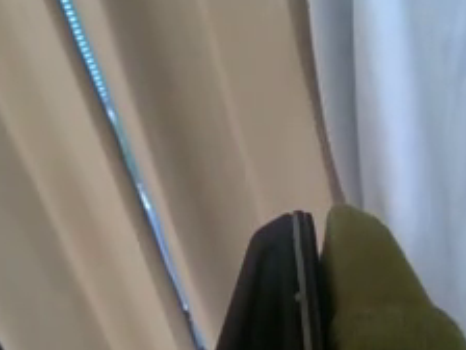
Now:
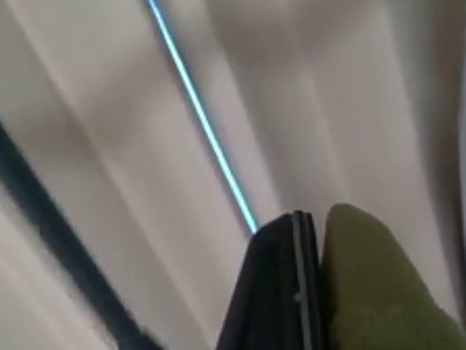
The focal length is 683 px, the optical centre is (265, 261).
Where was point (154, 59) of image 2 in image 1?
out of view
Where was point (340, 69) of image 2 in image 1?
out of view
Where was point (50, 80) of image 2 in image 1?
out of view
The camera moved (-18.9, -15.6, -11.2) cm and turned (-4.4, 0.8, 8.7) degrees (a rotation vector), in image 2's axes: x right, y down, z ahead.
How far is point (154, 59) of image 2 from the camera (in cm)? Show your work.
Same point in image 1: out of view, so can't triangulate
Estimated depth ≈ 56.0 cm
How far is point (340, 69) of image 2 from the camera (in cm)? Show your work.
Same point in image 1: out of view, so can't triangulate
Estimated depth ≈ 64.5 cm
